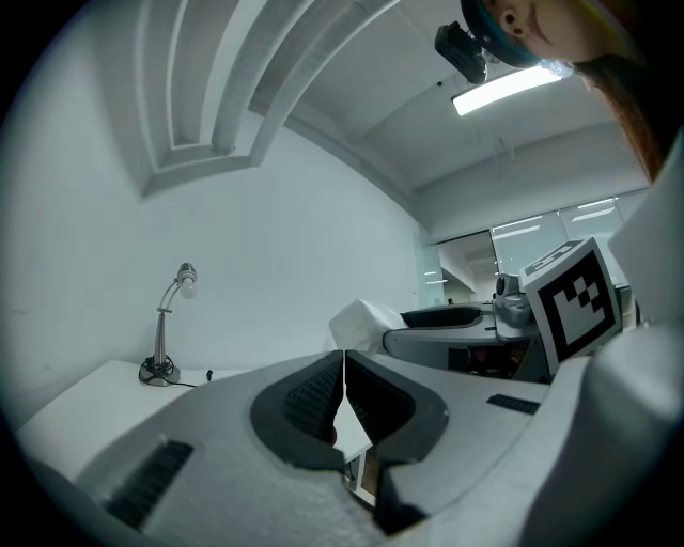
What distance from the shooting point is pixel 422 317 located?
0.610ft

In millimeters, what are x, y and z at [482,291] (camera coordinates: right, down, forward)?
(5117, 676, 4827)

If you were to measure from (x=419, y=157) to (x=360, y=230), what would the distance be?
1.982 m

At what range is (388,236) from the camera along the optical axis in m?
1.578

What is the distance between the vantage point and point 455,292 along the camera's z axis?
5.195 m

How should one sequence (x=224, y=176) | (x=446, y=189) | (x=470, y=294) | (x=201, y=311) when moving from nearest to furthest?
(x=201, y=311)
(x=224, y=176)
(x=446, y=189)
(x=470, y=294)

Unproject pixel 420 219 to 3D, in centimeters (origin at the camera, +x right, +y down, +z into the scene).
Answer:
(132.2, -91.1, 252.7)

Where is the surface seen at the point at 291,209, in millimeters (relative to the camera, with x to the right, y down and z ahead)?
(-317, -386, 926)

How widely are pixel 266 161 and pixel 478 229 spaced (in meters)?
2.767

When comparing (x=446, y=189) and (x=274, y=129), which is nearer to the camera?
(x=274, y=129)

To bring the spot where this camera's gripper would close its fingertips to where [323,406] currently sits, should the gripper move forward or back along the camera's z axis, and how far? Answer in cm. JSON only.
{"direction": "back", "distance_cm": 3.3}

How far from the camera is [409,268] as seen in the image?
1772 millimetres

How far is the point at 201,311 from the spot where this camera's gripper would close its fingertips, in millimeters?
779

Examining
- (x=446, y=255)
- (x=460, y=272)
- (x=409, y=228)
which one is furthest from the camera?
(x=460, y=272)

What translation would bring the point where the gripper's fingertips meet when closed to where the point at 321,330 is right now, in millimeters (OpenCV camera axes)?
(-139, 294, 820)

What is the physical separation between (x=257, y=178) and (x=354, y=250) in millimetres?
817

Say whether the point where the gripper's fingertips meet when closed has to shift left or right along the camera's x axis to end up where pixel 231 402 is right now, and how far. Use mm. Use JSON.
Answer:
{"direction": "left", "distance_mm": 50}

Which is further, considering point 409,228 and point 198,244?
point 409,228

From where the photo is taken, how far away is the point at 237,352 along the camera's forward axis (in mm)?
627

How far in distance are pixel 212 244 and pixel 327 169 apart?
1.025 m

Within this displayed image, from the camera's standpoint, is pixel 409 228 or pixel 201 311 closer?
pixel 201 311

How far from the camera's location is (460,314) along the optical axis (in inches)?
6.27

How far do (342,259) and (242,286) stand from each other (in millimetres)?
667

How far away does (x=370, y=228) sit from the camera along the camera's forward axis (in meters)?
1.401

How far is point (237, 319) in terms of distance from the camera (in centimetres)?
65.8

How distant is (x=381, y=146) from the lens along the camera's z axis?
199.5 cm

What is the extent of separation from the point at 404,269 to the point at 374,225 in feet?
1.949
